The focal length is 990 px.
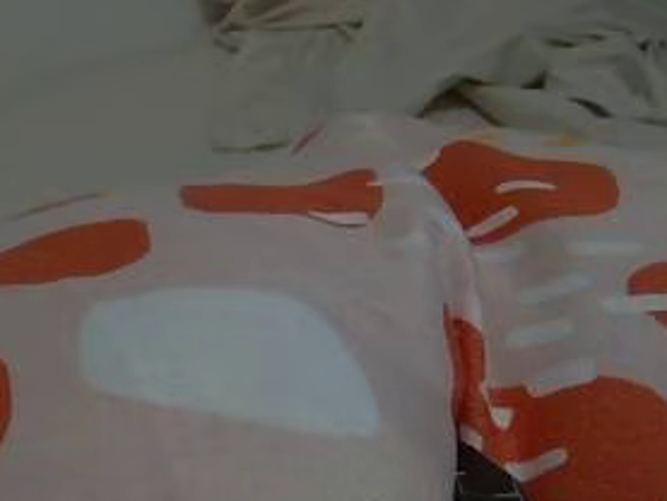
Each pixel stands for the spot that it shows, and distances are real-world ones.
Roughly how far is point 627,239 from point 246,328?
6.5cm

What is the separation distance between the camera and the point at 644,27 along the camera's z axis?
100.9cm

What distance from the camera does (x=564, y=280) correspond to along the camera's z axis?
12.6cm

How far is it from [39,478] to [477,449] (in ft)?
0.148

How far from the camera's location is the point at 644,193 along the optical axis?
0.143m

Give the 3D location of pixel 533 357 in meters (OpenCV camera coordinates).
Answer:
(0.023, 0.013, 0.113)

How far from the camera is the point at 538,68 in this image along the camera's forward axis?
89.1 centimetres

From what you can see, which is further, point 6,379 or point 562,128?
point 562,128

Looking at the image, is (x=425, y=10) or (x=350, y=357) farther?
(x=425, y=10)

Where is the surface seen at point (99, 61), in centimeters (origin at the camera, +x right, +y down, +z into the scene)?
(-22.3, -17.7, 96.5)

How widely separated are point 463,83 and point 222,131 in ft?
0.716

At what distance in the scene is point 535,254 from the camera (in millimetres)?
134

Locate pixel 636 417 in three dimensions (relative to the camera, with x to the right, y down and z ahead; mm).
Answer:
(31, 17, 99)

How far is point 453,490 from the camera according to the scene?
0.089 meters

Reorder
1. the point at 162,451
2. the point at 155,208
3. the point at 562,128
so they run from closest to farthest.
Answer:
the point at 162,451 → the point at 155,208 → the point at 562,128

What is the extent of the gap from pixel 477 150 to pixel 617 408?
0.080m

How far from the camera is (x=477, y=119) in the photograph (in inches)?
34.98

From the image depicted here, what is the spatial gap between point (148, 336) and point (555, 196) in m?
0.081

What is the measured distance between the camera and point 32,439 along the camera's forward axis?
0.250ft

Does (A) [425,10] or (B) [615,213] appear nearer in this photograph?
(B) [615,213]

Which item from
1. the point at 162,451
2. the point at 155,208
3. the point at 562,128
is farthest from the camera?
the point at 562,128

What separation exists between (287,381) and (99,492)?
1.8 centimetres

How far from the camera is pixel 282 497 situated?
69 mm
